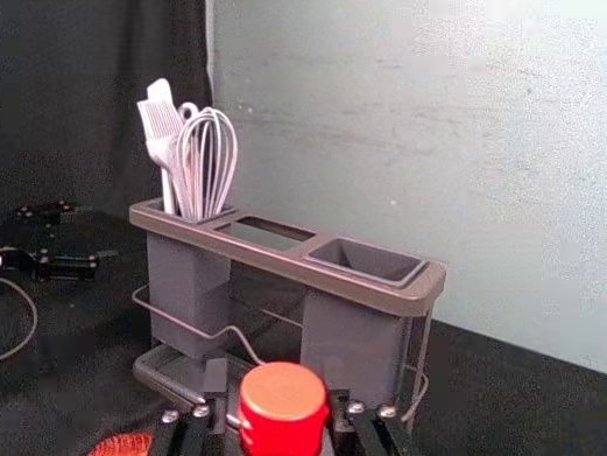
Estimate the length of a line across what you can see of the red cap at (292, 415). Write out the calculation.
Real size ≈ 2.8 cm
Opposite edges: (238, 415), (329, 415)
Size in the image = 329 − 238 = 91 px
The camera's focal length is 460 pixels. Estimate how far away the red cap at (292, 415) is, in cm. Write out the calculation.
Depth = focal length × real size ÷ size in the image = 460 × 2.8 ÷ 91 = 14.2 cm
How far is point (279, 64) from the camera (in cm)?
89.2
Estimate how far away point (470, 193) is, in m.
0.745
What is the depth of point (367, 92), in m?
0.803
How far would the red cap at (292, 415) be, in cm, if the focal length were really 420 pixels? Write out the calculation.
Depth = focal length × real size ÷ size in the image = 420 × 2.8 ÷ 91 = 12.9 cm
